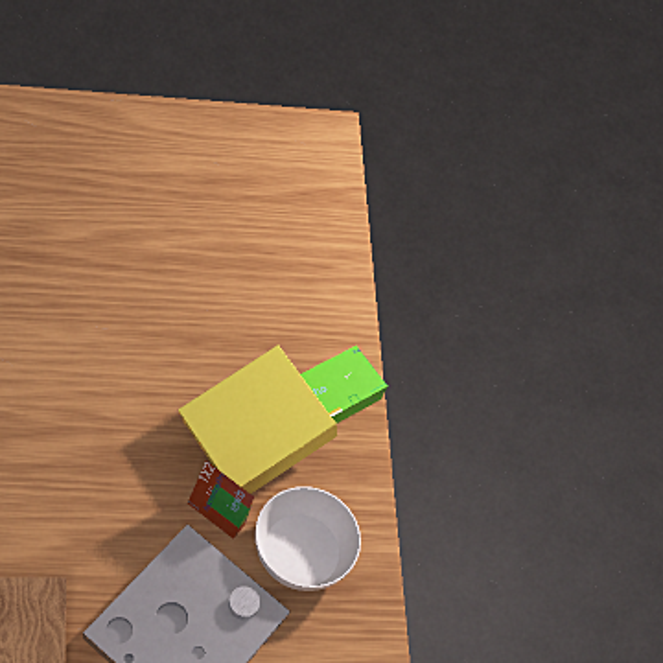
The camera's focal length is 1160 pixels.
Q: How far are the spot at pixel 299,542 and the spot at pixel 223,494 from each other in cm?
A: Approx. 9.1 centimetres
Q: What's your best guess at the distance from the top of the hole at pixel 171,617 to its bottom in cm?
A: Approx. 0.8 centimetres
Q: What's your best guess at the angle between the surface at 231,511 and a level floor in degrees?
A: Approx. 75°
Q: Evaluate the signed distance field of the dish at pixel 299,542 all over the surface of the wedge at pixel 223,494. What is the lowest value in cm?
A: Approx. 1.0 centimetres
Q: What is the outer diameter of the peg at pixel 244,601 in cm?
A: Approx. 2.8 centimetres
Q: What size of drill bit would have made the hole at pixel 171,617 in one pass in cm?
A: Approx. 2.9 centimetres
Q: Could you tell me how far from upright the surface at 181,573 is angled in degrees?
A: Approx. 90°
